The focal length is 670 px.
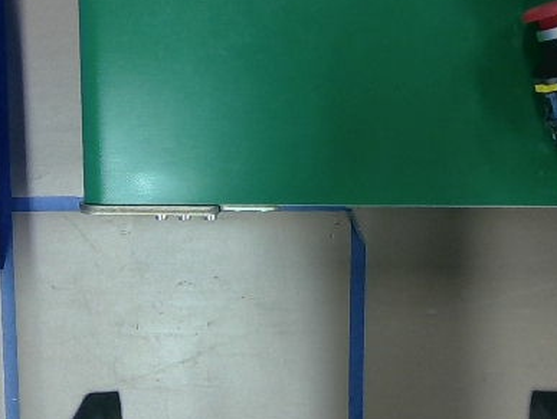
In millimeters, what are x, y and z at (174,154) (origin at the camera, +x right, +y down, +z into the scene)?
(-60, -32, 391)

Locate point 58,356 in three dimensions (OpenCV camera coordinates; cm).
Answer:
(-15.6, 10.4, 48.6)

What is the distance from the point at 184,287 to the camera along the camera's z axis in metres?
0.474

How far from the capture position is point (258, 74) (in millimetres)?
382

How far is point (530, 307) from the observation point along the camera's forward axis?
18.41 inches

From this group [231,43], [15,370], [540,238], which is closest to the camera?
[231,43]

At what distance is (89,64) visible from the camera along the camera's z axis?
384mm

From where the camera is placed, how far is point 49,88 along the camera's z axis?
45.4cm

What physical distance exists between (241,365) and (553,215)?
23.9cm

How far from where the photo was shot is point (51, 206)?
46.8 cm

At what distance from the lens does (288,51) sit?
37.9 centimetres

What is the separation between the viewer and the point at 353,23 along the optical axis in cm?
37.5

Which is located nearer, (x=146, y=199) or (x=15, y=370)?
(x=146, y=199)

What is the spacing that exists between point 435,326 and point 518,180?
0.437ft

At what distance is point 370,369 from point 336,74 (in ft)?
0.708

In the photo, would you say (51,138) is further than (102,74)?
Yes

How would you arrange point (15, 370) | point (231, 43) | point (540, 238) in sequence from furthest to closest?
point (15, 370) → point (540, 238) → point (231, 43)

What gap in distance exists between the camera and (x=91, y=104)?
38.7cm

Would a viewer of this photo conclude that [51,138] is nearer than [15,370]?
Yes

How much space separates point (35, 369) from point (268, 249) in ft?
0.616

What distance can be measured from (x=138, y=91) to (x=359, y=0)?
0.447 feet

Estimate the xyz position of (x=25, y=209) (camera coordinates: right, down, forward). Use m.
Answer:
(-0.175, 0.000, 0.469)

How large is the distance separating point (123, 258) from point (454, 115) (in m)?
0.243
